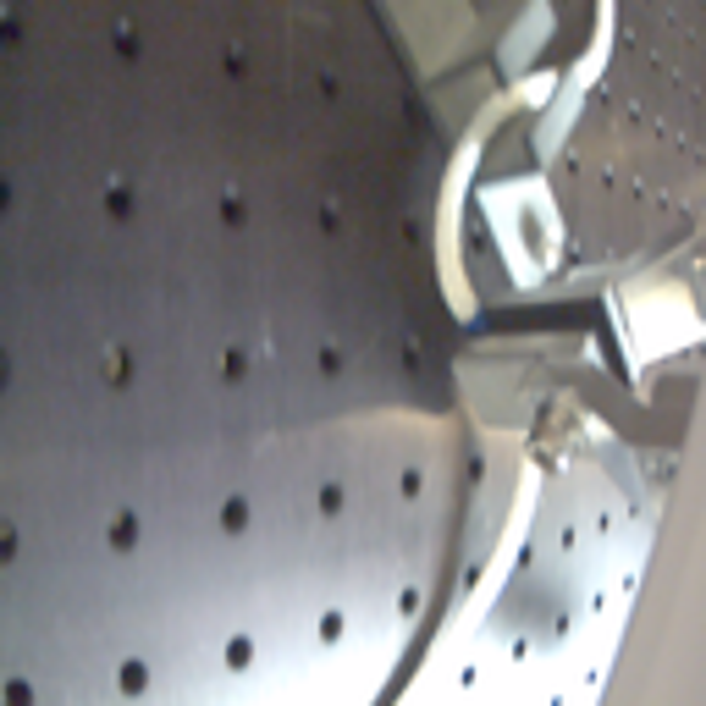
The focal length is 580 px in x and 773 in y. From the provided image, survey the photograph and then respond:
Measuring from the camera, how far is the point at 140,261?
110mm

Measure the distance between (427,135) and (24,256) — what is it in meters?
0.10

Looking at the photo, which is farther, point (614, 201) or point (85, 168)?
point (614, 201)

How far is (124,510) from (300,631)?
0.159ft

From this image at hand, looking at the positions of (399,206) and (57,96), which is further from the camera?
(399,206)

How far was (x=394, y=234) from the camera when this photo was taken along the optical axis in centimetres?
14.5

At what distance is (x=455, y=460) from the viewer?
0.524 ft

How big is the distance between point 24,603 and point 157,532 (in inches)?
1.18

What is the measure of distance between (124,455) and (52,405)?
0.02 m

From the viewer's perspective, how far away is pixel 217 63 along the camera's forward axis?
117 millimetres

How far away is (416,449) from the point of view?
15.2cm

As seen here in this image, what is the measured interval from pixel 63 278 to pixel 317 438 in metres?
0.06

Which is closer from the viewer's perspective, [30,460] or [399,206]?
[30,460]

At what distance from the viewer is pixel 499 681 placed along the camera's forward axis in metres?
0.18

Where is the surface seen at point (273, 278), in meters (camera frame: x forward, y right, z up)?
(0.126, -0.019, 0.013)

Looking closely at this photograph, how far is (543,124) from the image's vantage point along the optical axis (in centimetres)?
13.5

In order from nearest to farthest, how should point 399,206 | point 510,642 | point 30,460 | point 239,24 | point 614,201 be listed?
point 30,460 < point 239,24 < point 399,206 < point 510,642 < point 614,201

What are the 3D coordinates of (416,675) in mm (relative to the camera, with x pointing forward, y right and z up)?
(153, 16, -67)

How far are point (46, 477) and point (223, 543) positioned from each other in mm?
40

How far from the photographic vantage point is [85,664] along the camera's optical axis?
10.4cm

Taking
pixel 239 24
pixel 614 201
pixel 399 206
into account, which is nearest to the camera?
pixel 239 24

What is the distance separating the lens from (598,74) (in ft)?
0.66

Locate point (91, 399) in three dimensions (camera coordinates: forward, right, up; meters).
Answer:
(0.105, -0.052, -0.006)
